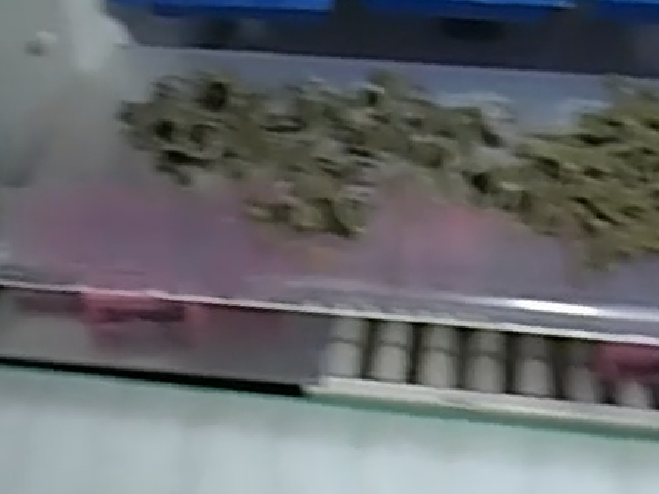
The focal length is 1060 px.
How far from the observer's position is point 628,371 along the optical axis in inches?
20.38

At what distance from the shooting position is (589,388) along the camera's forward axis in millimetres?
515

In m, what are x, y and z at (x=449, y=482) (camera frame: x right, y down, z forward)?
(0.050, 0.096, 0.459)

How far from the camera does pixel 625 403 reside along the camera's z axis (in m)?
0.510

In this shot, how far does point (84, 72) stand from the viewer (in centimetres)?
59.8

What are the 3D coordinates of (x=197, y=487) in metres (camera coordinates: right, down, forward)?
(-0.054, 0.098, 0.463)

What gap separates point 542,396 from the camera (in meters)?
0.514

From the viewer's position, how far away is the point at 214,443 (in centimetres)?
47.9

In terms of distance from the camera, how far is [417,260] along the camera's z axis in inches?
21.38

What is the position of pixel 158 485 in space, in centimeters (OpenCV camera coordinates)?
(-7.1, 9.8, 46.6)

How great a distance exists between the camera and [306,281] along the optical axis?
434mm

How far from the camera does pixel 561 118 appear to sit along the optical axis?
0.497 metres
